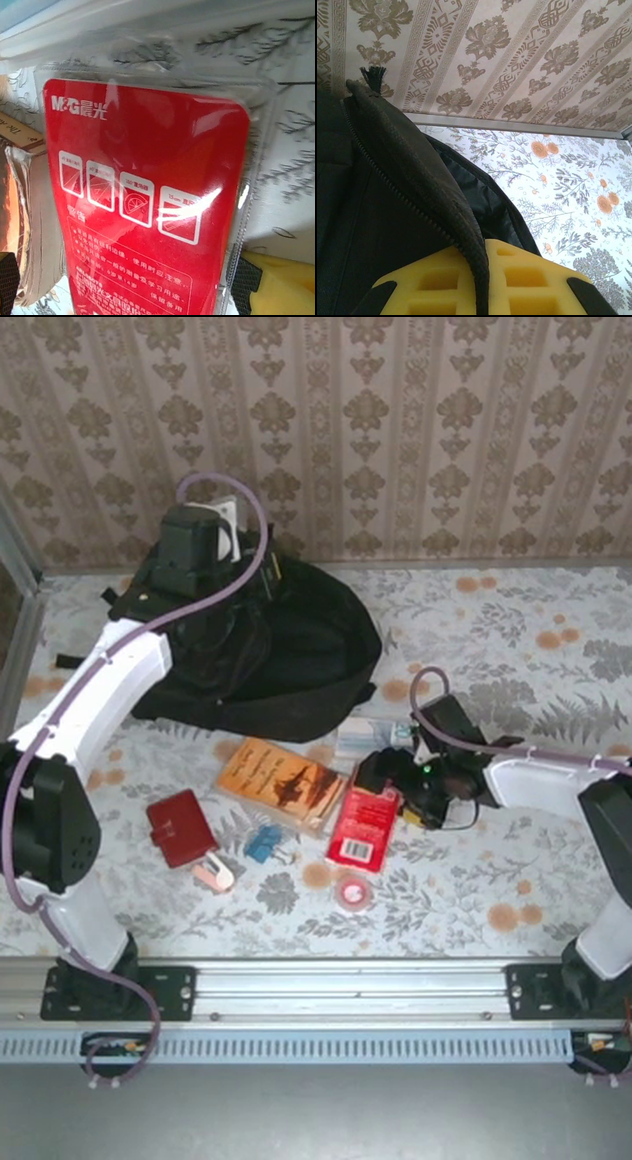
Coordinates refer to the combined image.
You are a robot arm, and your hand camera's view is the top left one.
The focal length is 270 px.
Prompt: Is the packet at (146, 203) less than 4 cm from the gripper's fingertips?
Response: Yes

